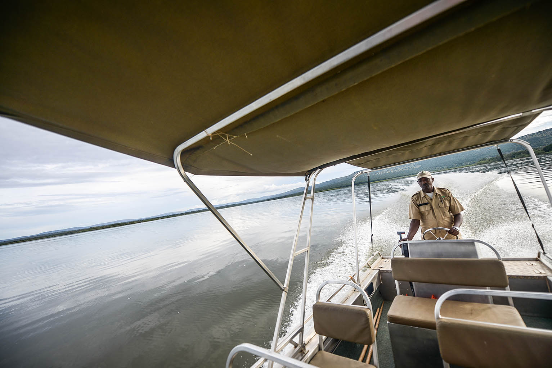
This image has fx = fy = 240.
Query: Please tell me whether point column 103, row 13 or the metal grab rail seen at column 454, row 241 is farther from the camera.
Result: metal grab rail seen at column 454, row 241
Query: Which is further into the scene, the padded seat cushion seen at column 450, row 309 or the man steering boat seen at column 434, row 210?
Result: man steering boat
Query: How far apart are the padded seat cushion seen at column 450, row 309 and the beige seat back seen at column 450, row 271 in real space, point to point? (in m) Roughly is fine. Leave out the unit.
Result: 0.3
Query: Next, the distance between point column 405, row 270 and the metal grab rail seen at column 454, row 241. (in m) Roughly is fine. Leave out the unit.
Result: 0.5
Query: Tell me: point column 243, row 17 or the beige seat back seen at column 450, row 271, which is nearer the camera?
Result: point column 243, row 17
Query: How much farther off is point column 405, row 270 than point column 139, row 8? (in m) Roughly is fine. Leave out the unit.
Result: 1.3
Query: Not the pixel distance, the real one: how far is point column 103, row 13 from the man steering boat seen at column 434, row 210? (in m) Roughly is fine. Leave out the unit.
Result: 3.0
